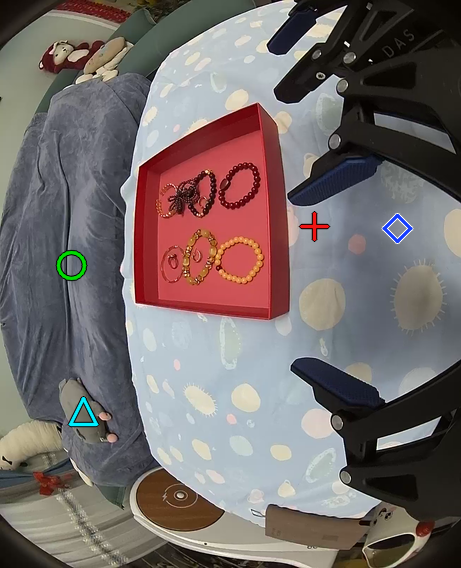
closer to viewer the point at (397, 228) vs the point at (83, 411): the point at (397, 228)
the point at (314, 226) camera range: 21.2 cm
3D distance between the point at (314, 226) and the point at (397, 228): 9.0 cm
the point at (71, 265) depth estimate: 85.6 cm
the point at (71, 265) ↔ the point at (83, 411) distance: 70.5 cm
